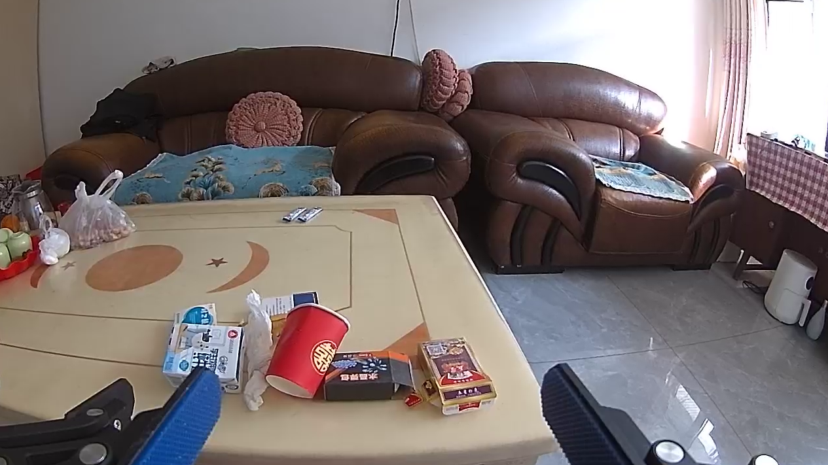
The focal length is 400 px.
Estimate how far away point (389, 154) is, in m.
1.384
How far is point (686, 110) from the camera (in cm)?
213.1
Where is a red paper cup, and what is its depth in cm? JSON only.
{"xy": [310, 338], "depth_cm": 39.7}
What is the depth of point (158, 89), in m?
1.805
